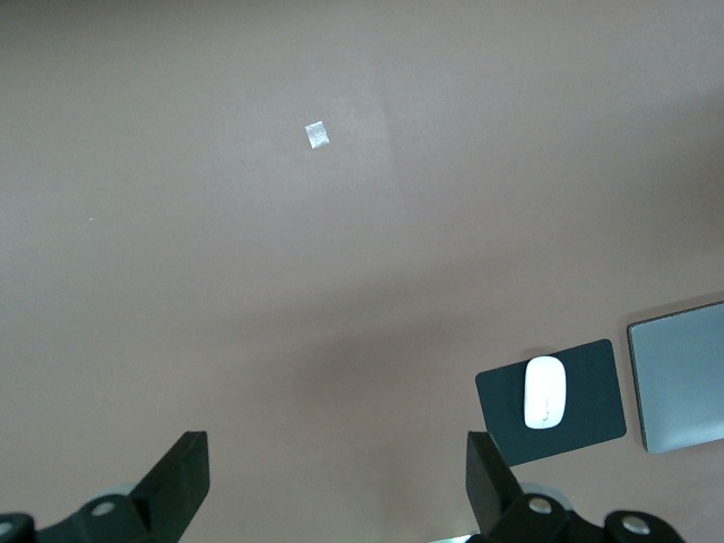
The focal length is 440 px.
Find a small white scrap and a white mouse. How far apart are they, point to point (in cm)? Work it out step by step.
Small white scrap: at (318, 136), depth: about 57.5 cm
White mouse: at (544, 407), depth: about 63.7 cm
Difference across the image: about 49.6 cm
Depth difference = 63.7 - 57.5 = 6.2 cm
Distance = sqrt(difference across the image^2 + depth difference^2) = sqrt(49.6^2 + 6.2^2) = 50.0 cm
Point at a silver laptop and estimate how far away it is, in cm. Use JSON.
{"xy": [677, 350], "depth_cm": 63.9}
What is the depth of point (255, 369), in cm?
63.2
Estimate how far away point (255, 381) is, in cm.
63.5
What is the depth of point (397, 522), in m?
0.686
